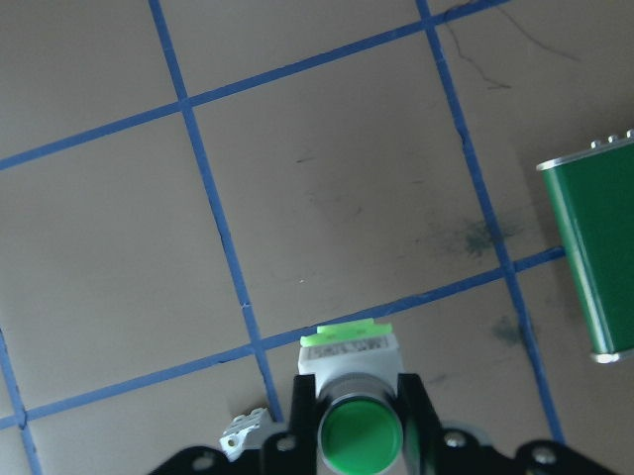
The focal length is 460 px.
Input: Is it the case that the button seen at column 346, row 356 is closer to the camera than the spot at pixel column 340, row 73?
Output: yes
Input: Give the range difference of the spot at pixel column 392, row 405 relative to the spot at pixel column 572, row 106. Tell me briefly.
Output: Around -282 millimetres, I think.
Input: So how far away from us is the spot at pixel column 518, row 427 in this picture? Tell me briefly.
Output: It's 423 millimetres away.
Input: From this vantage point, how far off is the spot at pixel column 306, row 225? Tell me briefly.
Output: It's 433 millimetres away.
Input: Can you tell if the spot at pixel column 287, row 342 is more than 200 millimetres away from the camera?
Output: yes
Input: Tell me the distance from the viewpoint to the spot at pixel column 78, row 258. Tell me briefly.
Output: That's 440 millimetres.
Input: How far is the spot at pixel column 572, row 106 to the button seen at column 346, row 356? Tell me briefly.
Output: My estimate is 382 millimetres.
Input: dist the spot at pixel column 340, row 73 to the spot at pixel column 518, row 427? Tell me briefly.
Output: 370 millimetres
